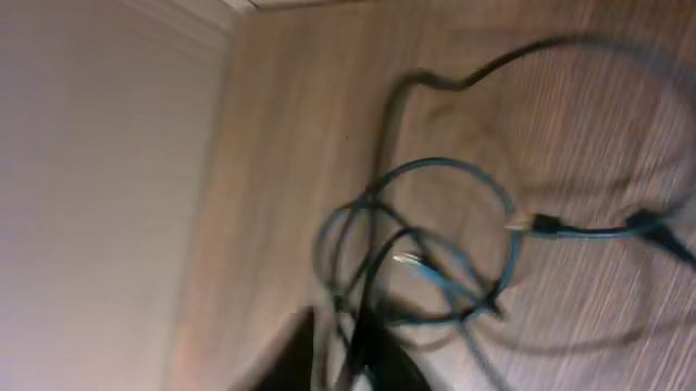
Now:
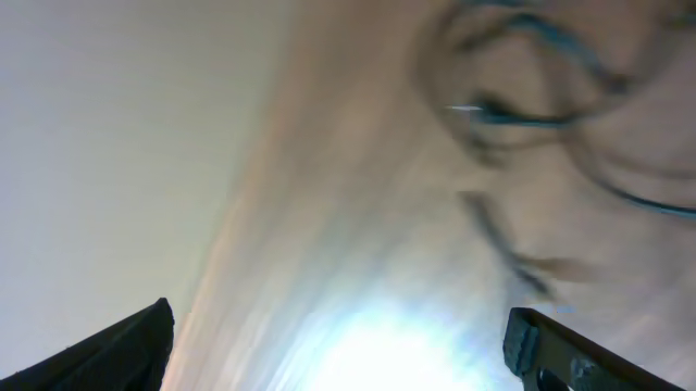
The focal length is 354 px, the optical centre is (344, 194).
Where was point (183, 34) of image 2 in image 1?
[52, 293]
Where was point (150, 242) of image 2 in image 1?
out of view
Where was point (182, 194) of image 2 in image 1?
out of view
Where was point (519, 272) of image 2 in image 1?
out of view
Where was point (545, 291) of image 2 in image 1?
out of view
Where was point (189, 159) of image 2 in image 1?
out of view
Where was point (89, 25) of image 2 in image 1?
out of view
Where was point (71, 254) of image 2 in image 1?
out of view
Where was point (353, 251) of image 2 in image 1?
out of view
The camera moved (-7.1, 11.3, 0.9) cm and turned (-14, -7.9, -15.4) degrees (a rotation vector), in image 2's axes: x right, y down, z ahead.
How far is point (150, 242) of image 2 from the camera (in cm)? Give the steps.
In image 1: out of view, so can't triangulate
Depth ≈ 52.5 cm
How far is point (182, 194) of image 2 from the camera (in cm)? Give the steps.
In image 1: out of view, so can't triangulate
Depth ≈ 51.6 cm
